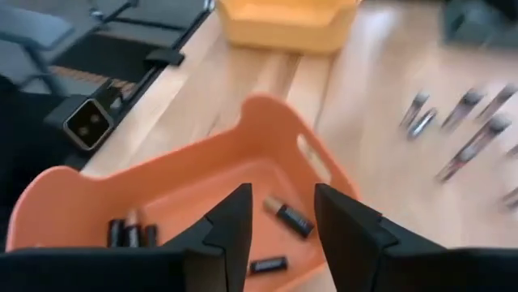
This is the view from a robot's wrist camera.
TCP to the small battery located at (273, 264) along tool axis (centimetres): 6.6
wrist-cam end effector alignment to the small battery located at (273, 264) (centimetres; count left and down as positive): [+0.0, +10.2]
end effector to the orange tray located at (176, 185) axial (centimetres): 12.5
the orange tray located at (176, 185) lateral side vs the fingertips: left
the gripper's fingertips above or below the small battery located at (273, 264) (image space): above
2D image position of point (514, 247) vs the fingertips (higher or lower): lower
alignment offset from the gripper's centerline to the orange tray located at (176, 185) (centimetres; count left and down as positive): [+9.1, +6.5]
